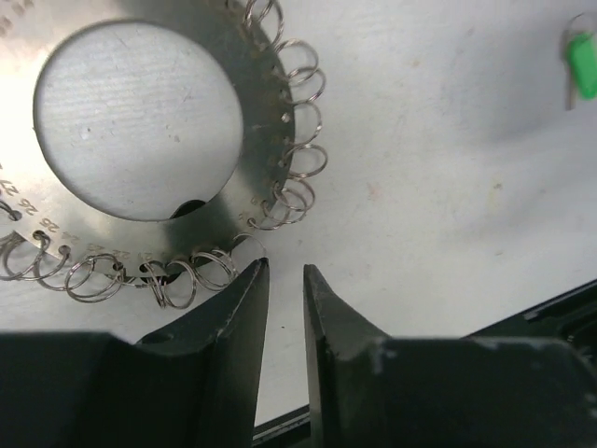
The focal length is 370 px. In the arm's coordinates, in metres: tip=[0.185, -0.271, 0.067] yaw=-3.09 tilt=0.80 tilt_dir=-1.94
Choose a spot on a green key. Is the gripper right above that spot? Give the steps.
Green key: at (581, 50)
Spot straight below the gripper: (251, 244)
Error right in the image ≈ 0.229 m
Error up in the image ≈ 0.121 m
Image right, in the arm's axes = (cos(yaw), sin(yaw)) = (cos(-3.09), sin(-3.09)) = (-0.999, -0.052)
Image up, in the arm's axes = (-sin(yaw), cos(yaw)) = (0.052, -0.999)
Move = error right * image right + error up * image up = 0.229 * (-0.999, -0.052) + 0.121 * (0.052, -0.999) = (-0.222, -0.133) m
Target = tip + move = (0.185, -0.271) + (-0.222, -0.133) = (-0.037, -0.404) m
Distance to move = sqrt((-0.222)^2 + (-0.133)^2) = 0.259 m
Lined up (within 0.02 m)? 0.259 >= 0.02, so no
